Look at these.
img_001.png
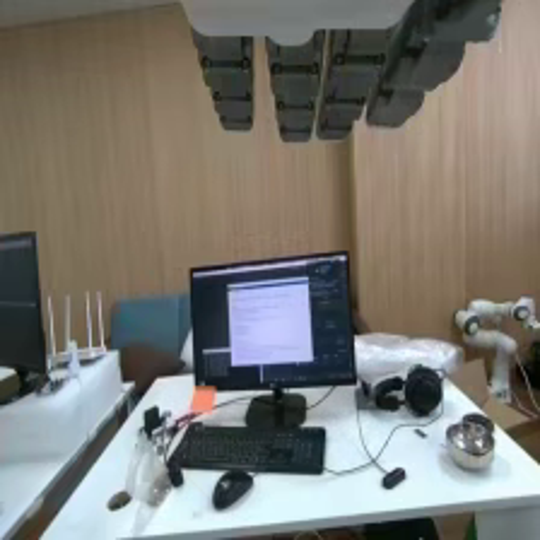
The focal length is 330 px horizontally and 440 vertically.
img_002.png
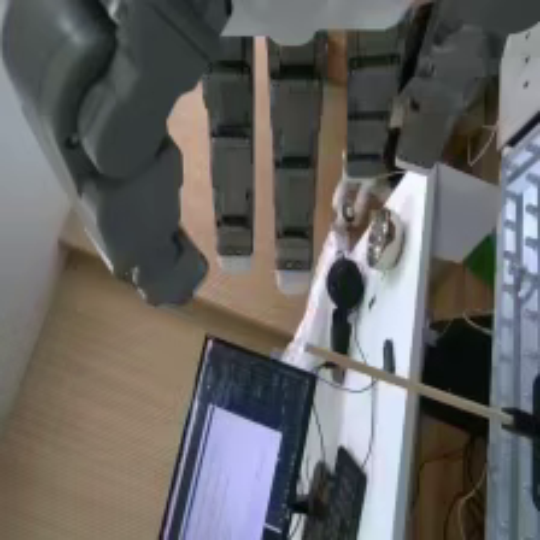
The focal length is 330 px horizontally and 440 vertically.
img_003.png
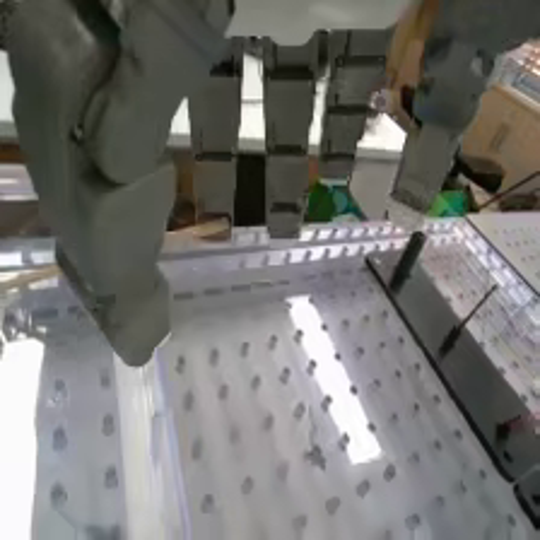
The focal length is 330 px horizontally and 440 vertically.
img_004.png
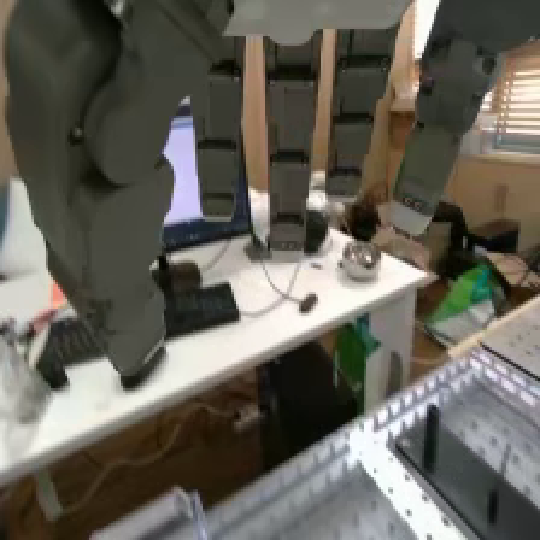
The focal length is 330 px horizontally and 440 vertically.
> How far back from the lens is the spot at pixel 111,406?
0.60 m
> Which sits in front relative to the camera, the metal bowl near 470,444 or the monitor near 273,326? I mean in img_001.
The metal bowl
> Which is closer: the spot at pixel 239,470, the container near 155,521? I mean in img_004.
The container near 155,521
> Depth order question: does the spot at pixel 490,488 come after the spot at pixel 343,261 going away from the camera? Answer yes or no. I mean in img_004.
No
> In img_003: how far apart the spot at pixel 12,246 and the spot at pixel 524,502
0.41 m
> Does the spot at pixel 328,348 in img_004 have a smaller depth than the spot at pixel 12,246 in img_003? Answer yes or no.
No
